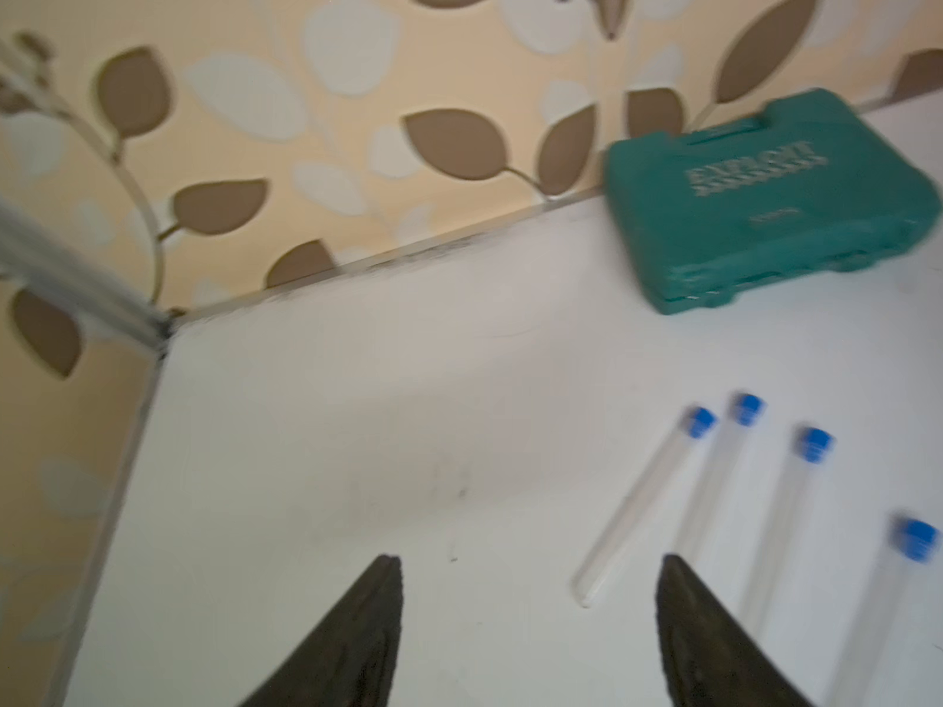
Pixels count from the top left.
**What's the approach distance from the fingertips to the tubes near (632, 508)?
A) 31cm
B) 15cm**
B)

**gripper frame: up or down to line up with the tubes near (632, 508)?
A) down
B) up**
A)

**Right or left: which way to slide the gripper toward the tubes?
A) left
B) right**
B)

